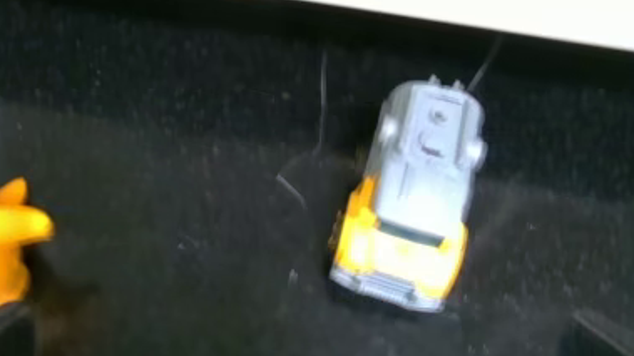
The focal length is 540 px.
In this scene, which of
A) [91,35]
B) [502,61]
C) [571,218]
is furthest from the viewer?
[502,61]

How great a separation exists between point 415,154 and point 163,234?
0.473ft

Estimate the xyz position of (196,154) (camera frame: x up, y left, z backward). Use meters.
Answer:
(0.014, 0.074, -0.324)

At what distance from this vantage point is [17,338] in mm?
92

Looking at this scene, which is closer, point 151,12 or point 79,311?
point 79,311

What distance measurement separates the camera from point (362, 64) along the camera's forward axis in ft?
1.219

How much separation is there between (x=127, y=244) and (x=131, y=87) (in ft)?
0.358

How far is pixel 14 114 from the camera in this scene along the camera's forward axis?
1.059 ft

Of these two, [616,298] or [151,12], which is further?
[151,12]

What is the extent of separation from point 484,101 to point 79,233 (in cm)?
26.8

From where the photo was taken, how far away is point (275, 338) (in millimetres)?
279

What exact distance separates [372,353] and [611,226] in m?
0.167

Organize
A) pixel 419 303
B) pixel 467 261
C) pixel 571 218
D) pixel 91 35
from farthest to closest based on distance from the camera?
1. pixel 91 35
2. pixel 571 218
3. pixel 467 261
4. pixel 419 303

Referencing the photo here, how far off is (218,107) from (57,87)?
0.106 meters

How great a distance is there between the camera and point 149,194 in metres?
0.308

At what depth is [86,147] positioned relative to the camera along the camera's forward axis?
12.52 inches

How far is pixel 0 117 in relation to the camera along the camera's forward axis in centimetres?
32.0

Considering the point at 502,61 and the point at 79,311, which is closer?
the point at 79,311

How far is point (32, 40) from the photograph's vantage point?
0.351 m

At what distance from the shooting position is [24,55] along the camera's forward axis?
1.131 ft

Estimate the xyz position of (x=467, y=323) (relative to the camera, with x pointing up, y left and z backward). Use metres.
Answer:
(-0.077, -0.079, -0.296)

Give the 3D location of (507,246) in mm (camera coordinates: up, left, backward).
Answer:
(-39, -108, -322)

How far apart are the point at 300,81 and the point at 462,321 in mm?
178
